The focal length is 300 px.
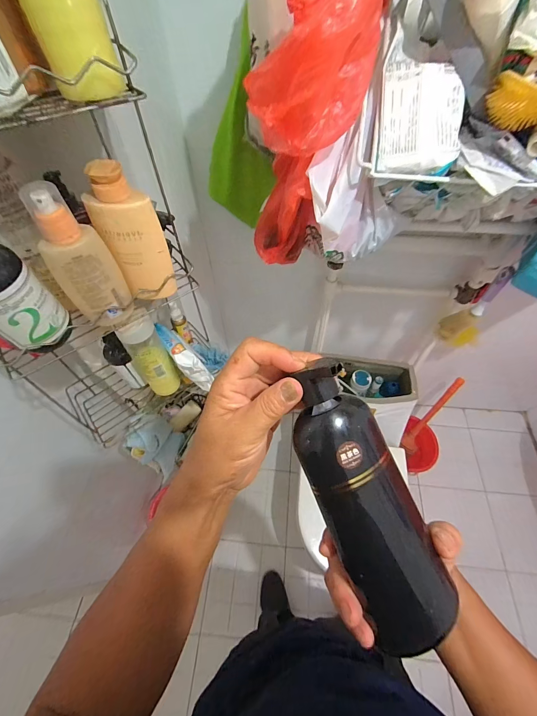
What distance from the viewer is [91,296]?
1.201 ft

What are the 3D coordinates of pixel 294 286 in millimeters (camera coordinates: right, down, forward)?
(110, -298, 1243)

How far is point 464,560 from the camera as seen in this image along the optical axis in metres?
1.291

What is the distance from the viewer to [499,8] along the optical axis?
0.922ft

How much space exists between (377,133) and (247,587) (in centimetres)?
150.9

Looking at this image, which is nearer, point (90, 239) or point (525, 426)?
point (90, 239)

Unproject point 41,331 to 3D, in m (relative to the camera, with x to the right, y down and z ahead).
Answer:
(-0.273, -0.032, 0.359)

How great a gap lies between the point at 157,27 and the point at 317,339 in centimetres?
86.9

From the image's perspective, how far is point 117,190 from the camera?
12.40 inches

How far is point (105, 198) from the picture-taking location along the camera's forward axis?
317 millimetres

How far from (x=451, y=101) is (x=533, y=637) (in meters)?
1.827

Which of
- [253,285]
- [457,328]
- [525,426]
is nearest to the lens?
[457,328]

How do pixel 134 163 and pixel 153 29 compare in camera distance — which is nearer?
pixel 134 163

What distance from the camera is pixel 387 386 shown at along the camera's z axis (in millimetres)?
1129

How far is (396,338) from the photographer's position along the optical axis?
1.176m

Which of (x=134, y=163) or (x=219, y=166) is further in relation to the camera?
(x=219, y=166)

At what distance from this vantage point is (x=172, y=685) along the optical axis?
3.509 feet

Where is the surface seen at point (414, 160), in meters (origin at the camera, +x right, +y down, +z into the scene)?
(0.169, -0.228, 0.340)

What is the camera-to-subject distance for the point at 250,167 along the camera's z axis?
2.063ft

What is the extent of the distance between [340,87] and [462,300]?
0.802 m

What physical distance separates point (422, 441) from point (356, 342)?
592 mm

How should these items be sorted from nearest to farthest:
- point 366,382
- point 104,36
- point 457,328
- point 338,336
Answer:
point 104,36 < point 457,328 < point 366,382 < point 338,336

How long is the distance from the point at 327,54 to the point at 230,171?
43.6cm
